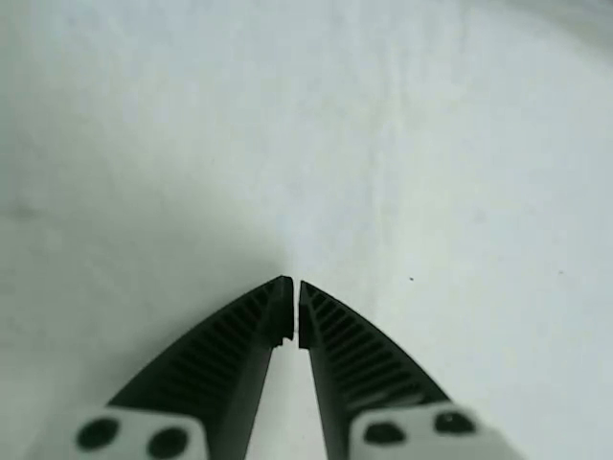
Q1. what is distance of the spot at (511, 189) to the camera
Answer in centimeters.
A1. 14.3

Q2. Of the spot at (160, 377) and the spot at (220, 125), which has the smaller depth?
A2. spot at (160, 377)

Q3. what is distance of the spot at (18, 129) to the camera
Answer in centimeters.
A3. 11.2

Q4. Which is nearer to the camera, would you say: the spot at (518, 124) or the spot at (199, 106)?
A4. spot at (199, 106)

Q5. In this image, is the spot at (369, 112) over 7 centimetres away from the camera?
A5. Yes.

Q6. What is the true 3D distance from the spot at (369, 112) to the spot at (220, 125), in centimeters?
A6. 4.4

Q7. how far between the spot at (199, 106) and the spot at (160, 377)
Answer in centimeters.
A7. 7.1

